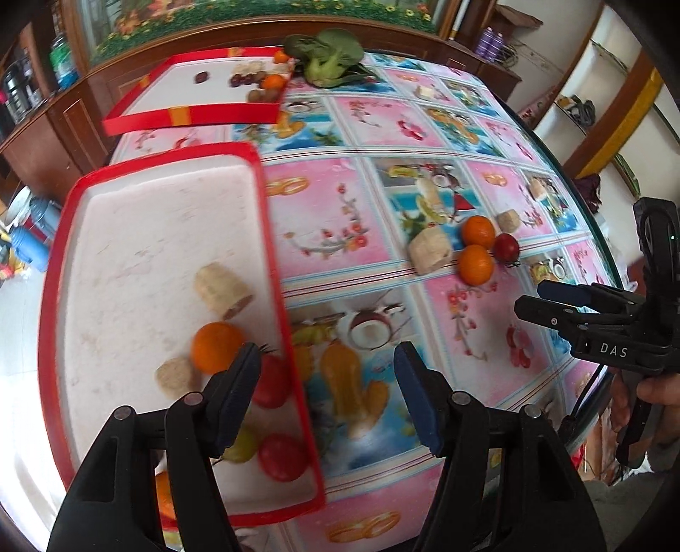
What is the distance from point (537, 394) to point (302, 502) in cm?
23.0

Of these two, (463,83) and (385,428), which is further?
(463,83)

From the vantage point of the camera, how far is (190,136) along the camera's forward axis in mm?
255

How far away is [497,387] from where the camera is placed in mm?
178

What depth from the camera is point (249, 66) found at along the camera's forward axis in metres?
0.317

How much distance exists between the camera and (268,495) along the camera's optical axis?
0.124 metres

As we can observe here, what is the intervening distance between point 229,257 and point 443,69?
67.1 cm

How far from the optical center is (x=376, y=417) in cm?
16.3

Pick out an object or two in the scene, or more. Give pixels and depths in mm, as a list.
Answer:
- leafy green vegetable [327, 55]: 280 mm

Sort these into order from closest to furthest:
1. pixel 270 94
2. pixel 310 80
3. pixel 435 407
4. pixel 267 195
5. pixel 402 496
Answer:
pixel 435 407
pixel 402 496
pixel 267 195
pixel 270 94
pixel 310 80

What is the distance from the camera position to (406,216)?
0.783ft

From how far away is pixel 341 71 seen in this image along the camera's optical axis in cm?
31.1

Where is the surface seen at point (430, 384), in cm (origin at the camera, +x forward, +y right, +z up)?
(8.1, 3.6, -3.7)

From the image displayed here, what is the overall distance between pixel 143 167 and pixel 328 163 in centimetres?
19.3

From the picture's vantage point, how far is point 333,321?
18.9cm

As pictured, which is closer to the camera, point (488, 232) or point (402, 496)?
point (402, 496)

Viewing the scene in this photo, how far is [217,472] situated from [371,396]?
4.75 inches

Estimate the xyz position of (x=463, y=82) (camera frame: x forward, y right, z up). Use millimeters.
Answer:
(440, 333, 481)
